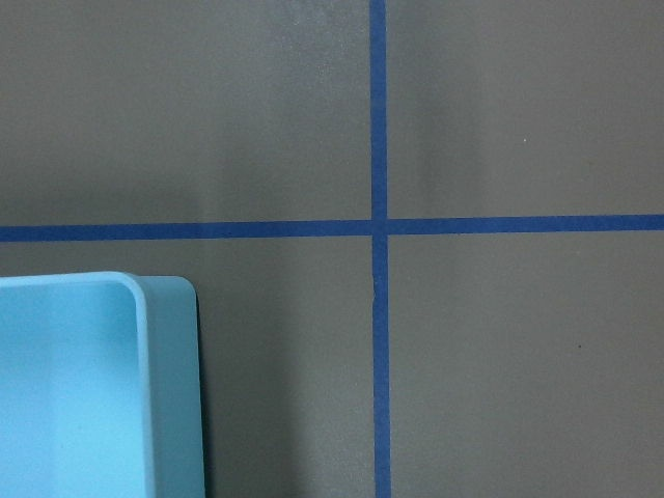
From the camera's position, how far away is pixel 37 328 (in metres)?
0.308

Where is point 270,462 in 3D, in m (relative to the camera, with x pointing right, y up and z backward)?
(-0.040, -0.140, -0.311)

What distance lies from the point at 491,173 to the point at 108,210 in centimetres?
24.8

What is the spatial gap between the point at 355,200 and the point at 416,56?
10.0 cm

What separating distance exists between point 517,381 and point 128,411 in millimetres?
251

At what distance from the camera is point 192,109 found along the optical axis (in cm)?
30.8

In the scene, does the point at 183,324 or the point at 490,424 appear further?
the point at 490,424

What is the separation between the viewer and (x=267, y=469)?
0.311 metres

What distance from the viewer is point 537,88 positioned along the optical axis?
30.5cm

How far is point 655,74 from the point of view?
30.4 centimetres

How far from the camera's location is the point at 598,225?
1.005 ft

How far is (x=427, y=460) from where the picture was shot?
0.310 meters

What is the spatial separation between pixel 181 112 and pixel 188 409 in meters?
0.183

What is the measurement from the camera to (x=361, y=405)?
310mm

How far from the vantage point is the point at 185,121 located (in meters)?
0.308

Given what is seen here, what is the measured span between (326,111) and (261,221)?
0.268ft

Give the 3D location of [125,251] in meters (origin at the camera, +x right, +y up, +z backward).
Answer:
(-0.134, -0.003, -0.310)

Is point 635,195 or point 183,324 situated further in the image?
point 635,195

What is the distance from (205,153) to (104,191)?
71mm

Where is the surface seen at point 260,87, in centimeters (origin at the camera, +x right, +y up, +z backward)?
(-4.6, 10.2, -30.7)

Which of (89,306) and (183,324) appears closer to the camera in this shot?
(183,324)
